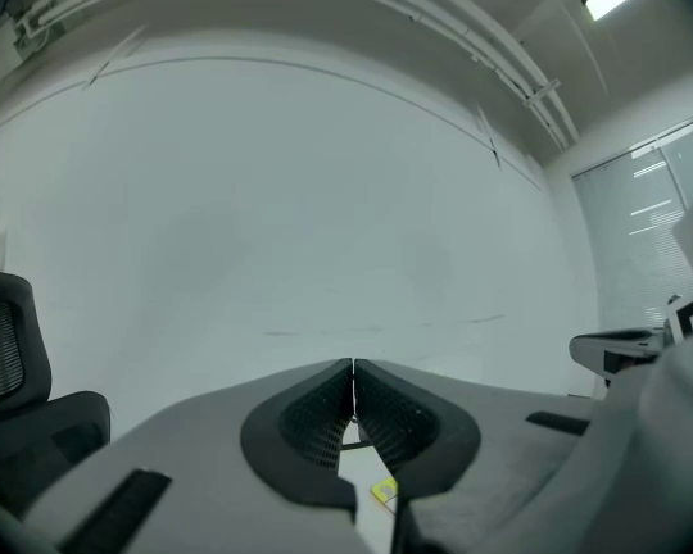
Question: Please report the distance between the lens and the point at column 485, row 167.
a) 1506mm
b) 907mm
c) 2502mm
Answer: b) 907mm

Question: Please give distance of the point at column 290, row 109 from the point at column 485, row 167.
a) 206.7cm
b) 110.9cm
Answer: b) 110.9cm

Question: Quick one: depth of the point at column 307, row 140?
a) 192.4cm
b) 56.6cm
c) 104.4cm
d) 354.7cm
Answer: b) 56.6cm

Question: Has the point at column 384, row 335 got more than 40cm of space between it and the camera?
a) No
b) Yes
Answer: b) Yes

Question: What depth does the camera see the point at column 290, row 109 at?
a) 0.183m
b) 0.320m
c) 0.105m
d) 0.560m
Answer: d) 0.560m

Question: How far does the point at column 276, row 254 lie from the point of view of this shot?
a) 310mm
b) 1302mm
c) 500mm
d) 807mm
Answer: c) 500mm

